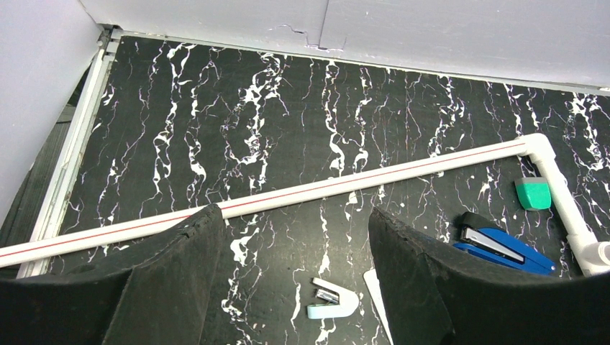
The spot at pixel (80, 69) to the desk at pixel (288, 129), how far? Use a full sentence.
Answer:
The vector from the spot at pixel (80, 69) to the desk at pixel (288, 129) has a length of 38.0 cm.
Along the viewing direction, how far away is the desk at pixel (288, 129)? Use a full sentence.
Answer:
The camera sees the desk at pixel (288, 129) at a depth of 51.2 cm.
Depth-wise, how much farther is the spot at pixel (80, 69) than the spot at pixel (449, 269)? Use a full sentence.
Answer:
The depth gap between the spot at pixel (449, 269) and the farther spot at pixel (80, 69) is 46.2 cm.
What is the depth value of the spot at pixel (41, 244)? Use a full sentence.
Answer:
Seen from the camera, the spot at pixel (41, 244) lies at a depth of 40.3 cm.
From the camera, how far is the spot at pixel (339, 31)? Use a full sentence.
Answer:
The z-distance from the camera to the spot at pixel (339, 31) is 52.3 cm.
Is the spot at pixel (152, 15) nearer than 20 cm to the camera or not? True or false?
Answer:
False.
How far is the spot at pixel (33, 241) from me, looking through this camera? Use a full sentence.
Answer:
By my estimate, the spot at pixel (33, 241) is 42.4 cm from the camera.
